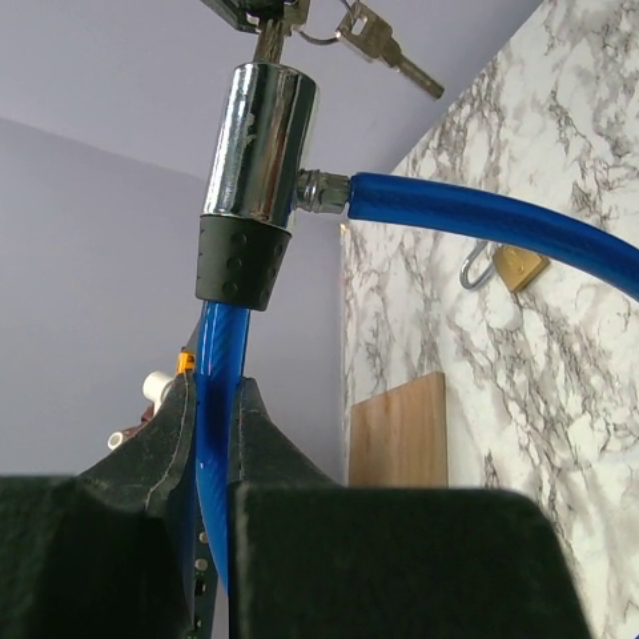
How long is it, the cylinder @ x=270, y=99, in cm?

3.9 centimetres.

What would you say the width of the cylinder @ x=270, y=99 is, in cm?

2.1 centimetres.

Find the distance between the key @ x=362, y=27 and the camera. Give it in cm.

16.3 centimetres.

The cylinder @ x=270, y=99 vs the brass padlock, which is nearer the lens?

The cylinder.

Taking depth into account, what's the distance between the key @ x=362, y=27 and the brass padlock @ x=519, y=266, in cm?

50.8 centimetres.

